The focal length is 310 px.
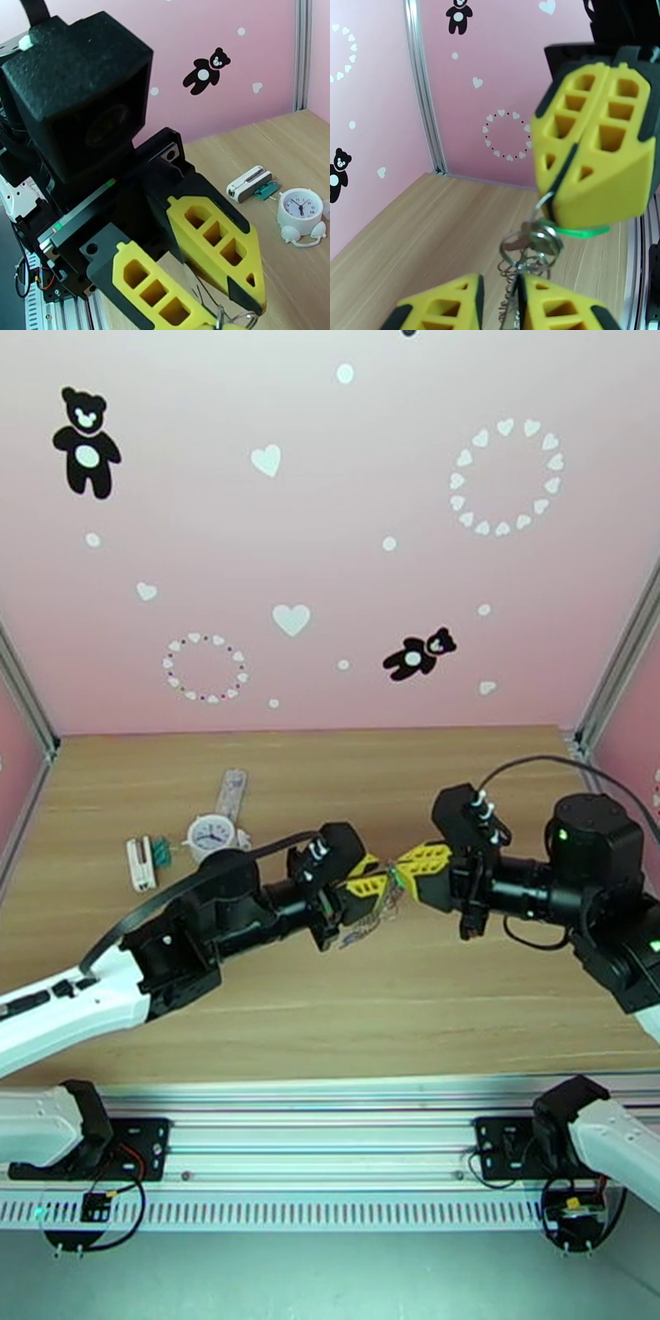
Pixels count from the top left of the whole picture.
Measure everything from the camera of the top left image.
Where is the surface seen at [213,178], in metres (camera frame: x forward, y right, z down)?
(0.686, 0.107, 0.030)

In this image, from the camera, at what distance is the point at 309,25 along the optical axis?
2.539ft

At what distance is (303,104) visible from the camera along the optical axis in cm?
92.1

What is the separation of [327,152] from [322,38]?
1.136 ft

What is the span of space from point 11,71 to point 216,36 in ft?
2.547

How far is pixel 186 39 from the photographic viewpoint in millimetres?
754

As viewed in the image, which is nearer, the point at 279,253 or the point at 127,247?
the point at 127,247

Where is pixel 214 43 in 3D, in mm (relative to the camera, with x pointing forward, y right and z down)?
(778, 125, -330)

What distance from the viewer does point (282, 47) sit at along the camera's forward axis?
32.63 inches

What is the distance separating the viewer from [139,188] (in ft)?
0.519

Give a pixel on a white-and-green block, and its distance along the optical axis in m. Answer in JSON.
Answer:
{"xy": [251, 182], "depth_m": 0.611}

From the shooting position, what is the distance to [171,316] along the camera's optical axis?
12.0cm

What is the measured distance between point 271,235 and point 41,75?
0.525 m

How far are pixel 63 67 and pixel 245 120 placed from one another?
0.890 metres

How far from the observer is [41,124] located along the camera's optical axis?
7.7cm

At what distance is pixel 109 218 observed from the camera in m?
0.149

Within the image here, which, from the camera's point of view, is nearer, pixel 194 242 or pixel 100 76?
pixel 100 76

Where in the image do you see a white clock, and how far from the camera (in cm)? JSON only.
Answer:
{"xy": [299, 208], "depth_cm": 53.0}

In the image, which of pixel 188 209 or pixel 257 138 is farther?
pixel 257 138
